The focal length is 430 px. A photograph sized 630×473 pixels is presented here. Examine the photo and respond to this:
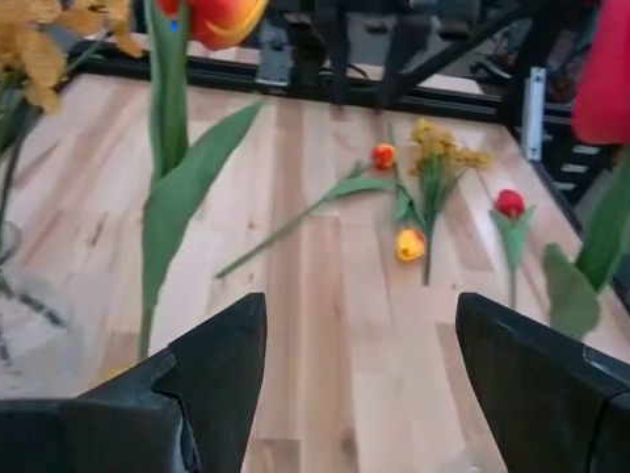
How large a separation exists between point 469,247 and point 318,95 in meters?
0.379

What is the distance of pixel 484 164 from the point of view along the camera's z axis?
651mm

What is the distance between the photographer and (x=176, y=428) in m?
0.056

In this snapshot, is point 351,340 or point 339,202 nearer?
point 351,340

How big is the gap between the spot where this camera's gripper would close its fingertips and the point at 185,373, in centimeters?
5.4

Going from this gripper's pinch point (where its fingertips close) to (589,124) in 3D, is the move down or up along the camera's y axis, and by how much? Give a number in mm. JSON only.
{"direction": "up", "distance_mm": 52}

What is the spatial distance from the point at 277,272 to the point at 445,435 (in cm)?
21.4

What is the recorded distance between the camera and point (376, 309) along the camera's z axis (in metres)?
0.420

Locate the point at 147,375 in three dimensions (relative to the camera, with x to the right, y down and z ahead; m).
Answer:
(-0.026, 0.021, 0.065)

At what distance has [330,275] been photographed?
444 millimetres

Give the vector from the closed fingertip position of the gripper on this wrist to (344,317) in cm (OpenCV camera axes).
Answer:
(1.6, 5.7, 29.8)

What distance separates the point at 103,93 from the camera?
646 mm

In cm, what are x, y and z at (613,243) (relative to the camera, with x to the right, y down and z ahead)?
(9.8, 0.2, 13.6)

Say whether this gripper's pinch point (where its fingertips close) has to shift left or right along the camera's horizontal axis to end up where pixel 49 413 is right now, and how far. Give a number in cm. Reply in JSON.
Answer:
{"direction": "left", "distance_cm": 3.4}

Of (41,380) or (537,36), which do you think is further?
(537,36)

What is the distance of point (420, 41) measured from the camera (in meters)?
0.382

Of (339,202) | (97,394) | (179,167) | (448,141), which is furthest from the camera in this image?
(448,141)

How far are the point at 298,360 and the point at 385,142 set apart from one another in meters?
0.407

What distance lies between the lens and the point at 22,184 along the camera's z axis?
1.576ft

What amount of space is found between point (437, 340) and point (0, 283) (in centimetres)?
34.7

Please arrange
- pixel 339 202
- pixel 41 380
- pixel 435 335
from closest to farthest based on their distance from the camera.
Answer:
1. pixel 41 380
2. pixel 435 335
3. pixel 339 202

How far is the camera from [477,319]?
0.092m

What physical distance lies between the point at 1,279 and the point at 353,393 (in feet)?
0.861

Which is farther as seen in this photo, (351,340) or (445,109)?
(445,109)

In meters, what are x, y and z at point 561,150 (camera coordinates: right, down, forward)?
(0.470, -0.164, 0.798)

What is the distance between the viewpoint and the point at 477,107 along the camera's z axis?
773mm

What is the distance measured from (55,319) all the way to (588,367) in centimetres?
31.9
